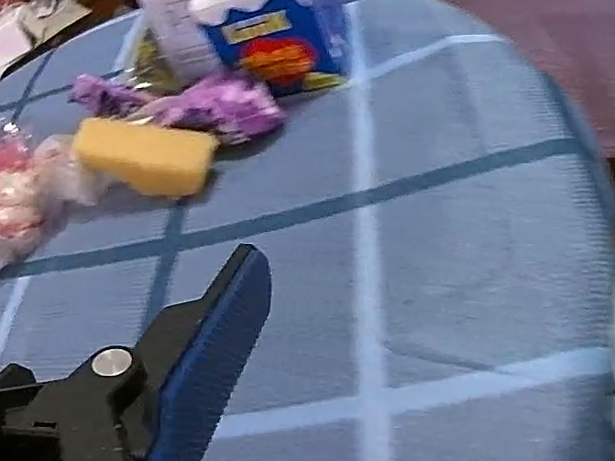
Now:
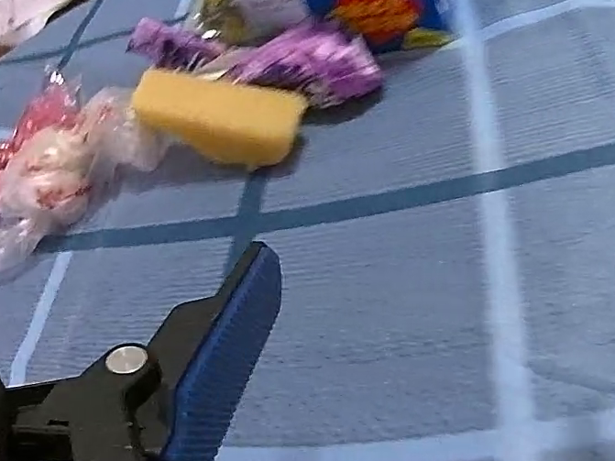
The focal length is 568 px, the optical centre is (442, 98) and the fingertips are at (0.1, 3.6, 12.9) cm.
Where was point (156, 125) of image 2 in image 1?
[95, 165]
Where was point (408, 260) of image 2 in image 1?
[295, 264]
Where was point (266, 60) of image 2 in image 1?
[184, 106]
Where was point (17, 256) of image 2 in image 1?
out of view
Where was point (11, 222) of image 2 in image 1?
out of view
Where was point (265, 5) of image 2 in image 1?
[186, 57]
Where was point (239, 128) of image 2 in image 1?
[162, 165]
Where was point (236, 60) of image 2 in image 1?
[160, 106]
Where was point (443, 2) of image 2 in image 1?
[335, 47]
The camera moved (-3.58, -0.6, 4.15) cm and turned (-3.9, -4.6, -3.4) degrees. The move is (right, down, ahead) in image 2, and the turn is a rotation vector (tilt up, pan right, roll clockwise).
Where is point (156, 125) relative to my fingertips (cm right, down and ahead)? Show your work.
In image 1: (95, 165)
Lens distortion: too large to triangulate
Depth by eye ≈ 24.6 cm
Right of the camera ≈ -13.6 cm
Down from the camera ≈ 1.3 cm
Offset = (right, down, depth) - fingertips = (-13.6, 1.3, 24.6) - (0.1, 3.6, 12.9) = (-13.7, -2.3, 11.7) cm
Would closing now pinch that exact spot? no
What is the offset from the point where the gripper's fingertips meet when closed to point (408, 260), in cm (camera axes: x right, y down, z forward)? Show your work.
In image 1: (295, 264)
Lens distortion: too large to triangulate
Depth by eye ≈ 20.0 cm
Right of the camera ≈ -1.2 cm
Down from the camera ≈ 5.9 cm
Offset = (right, down, depth) - fingertips = (-1.2, 5.9, 20.0) - (0.1, 3.6, 12.9) = (-1.3, 2.3, 7.1) cm
Would closing now pinch that exact spot? no
